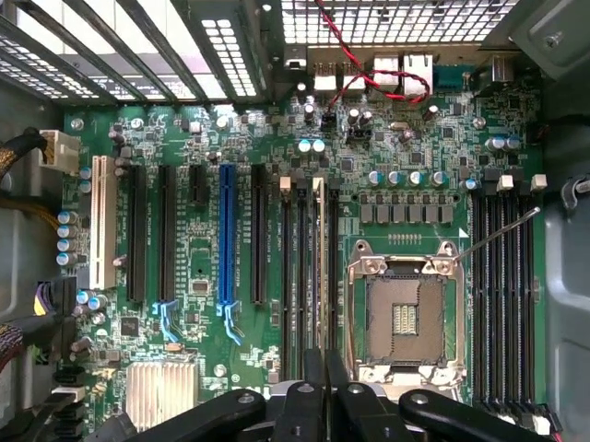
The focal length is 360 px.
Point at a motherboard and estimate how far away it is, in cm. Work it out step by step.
Pixel: (236, 238)
Edge pixels: (63, 271), (544, 242)
Apparent size = √((544 - 63)² + (271 - 242)²) = 482 px
True size ≈ 32.1 cm
Distance = focal length · true size / apparent size = 360 · 32.1 / 482 = 24.0 cm
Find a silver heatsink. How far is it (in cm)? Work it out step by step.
Pixel: (162, 389)
Edge pixels: (126, 396), (197, 398)
Apparent size = √((197 - 126)² + (398 - 396)²) = 71 px
True size ≈ 4.6 cm
Distance = focal length · true size / apparent size = 360 · 4.6 / 71 = 23.3 cm
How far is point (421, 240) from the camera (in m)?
0.238
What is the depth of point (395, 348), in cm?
23.5
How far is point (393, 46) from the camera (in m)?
0.206
